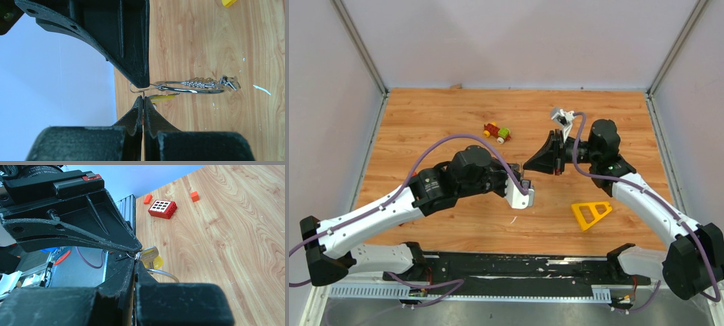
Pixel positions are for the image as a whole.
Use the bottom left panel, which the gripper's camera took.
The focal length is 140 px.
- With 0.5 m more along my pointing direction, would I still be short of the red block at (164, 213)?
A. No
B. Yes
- A
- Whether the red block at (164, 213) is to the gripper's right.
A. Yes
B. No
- A
